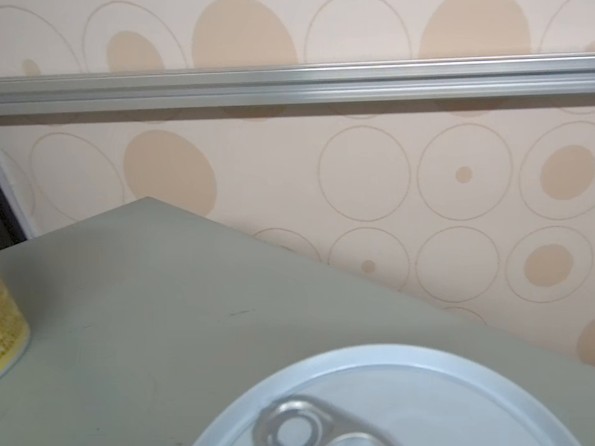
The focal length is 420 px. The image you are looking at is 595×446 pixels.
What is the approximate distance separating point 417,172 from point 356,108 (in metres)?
0.091

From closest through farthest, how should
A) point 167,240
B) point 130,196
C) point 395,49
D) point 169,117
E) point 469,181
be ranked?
point 167,240
point 395,49
point 469,181
point 169,117
point 130,196

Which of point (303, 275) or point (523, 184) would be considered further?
point (523, 184)

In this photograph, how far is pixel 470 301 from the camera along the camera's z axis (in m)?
0.515

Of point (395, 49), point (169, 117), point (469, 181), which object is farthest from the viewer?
point (169, 117)

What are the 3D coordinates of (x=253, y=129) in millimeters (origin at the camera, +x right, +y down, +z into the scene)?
(-41, -91, 488)

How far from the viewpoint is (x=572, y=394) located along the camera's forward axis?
0.143m

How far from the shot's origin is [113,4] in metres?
0.469

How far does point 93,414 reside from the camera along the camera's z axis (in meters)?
0.182

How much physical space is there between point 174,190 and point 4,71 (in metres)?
0.188

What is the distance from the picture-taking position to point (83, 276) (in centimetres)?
28.3

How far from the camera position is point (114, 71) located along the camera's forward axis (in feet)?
1.633

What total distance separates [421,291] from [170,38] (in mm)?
375

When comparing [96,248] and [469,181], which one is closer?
[96,248]

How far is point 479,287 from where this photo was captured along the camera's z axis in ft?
1.649

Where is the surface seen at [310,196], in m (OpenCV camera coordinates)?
(0.019, -0.026, 0.507)

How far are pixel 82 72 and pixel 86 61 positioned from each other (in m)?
0.012

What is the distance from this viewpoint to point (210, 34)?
457 millimetres

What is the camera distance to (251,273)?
25.9cm

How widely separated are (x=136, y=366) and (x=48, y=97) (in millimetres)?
379

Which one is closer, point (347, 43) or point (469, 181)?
point (347, 43)

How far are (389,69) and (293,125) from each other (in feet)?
0.400

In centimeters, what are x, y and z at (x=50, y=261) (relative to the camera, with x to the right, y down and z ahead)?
(-15.2, 2.6, 30.7)
